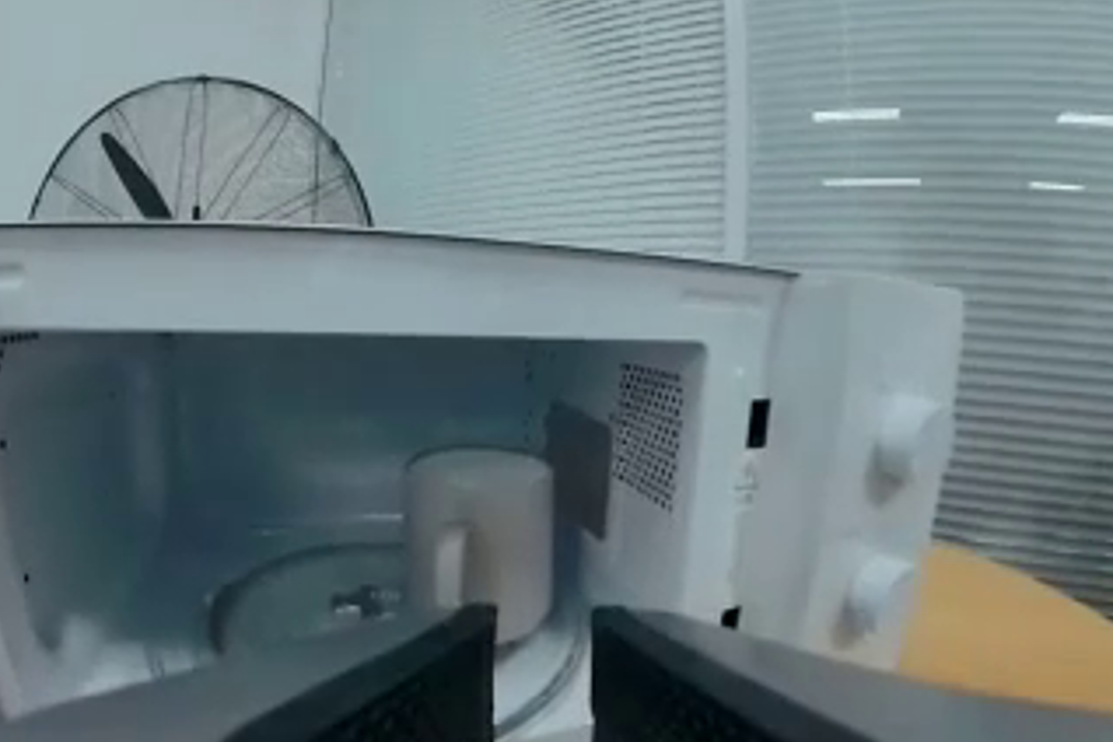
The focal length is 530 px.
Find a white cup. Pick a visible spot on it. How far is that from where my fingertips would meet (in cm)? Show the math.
Where the fingertips would meet: at (571, 600), depth ≈ 11.0 cm
White cup: at (477, 505), depth ≈ 24.6 cm
Forward = object depth - fingertip depth = 24.6 - 11.0 = 13.6 cm
Right of the fingertips ≈ -3.6 cm
Down from the fingertips ≈ 1.7 cm
Total distance = √(forward² + right² + down²) = √(13.6² + (-3.6)² + 1.7²) = 14.2 cm
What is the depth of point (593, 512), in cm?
31.1
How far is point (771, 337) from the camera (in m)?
0.221
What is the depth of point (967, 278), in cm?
59.5
